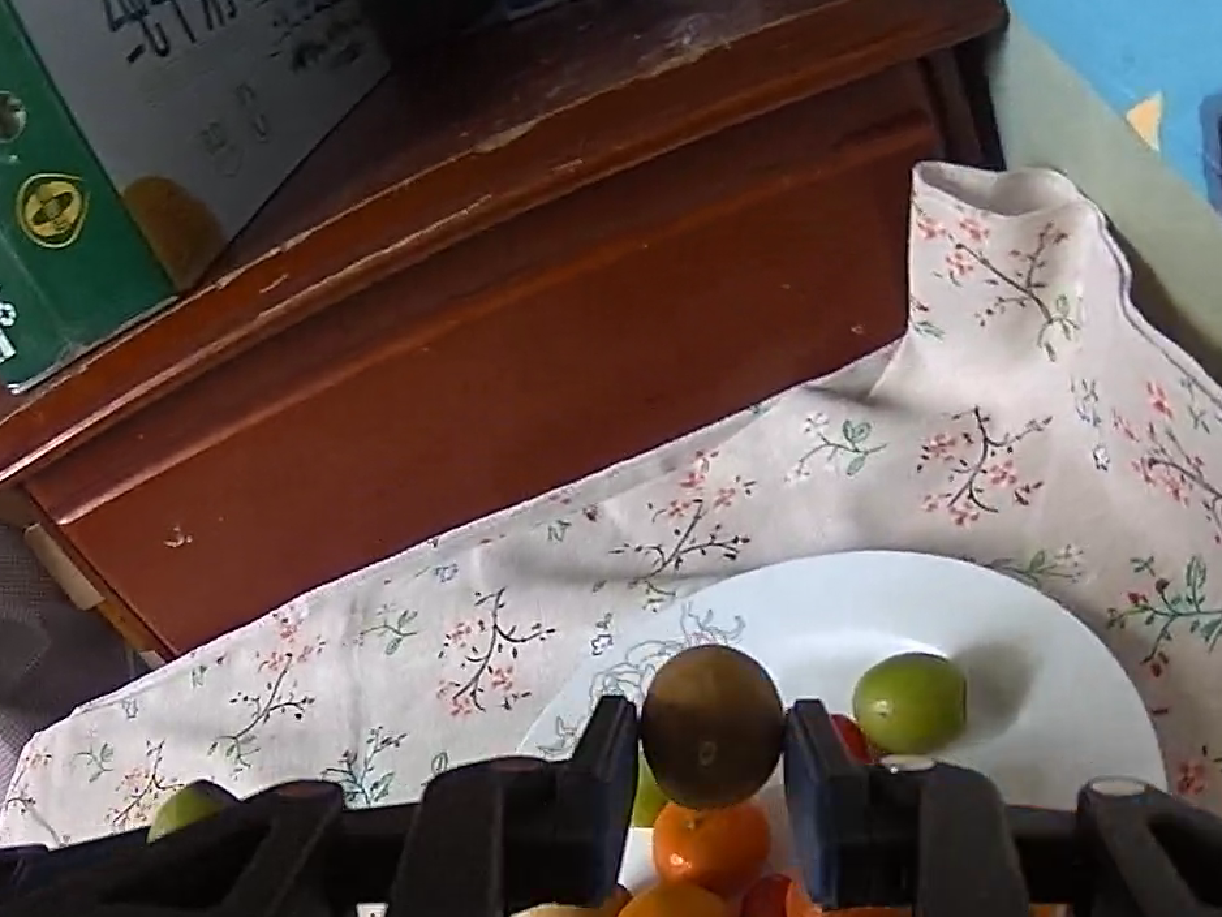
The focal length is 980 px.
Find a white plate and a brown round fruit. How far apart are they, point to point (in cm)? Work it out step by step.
White plate: at (1061, 719), depth ≈ 25.8 cm
Brown round fruit: at (714, 707), depth ≈ 13.7 cm
Gap in the image plane ≈ 10.5 cm
Depth gap = 25.8 − 13.7 = 12.1 cm
Distance = √(gap in the image plane² + depth gap²) = √(10.5² + 12.1²) = 16.0 cm
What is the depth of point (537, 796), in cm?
10.0
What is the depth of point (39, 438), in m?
0.35
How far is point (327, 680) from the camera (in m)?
0.40
